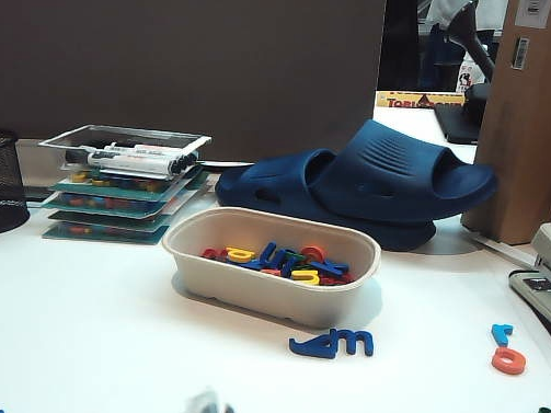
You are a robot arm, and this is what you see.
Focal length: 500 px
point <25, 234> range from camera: 0.552 metres.
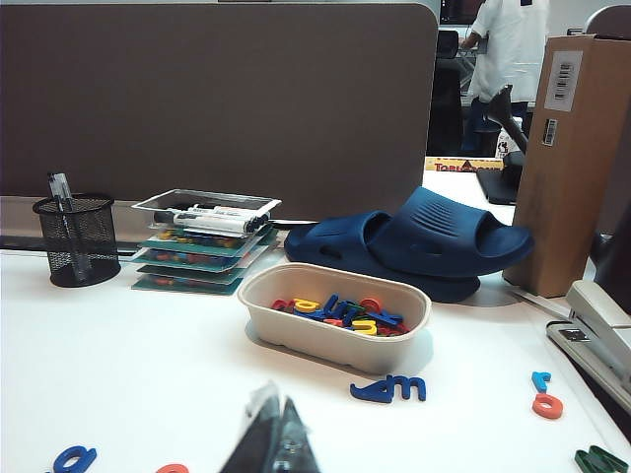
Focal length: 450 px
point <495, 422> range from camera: 0.354 metres.
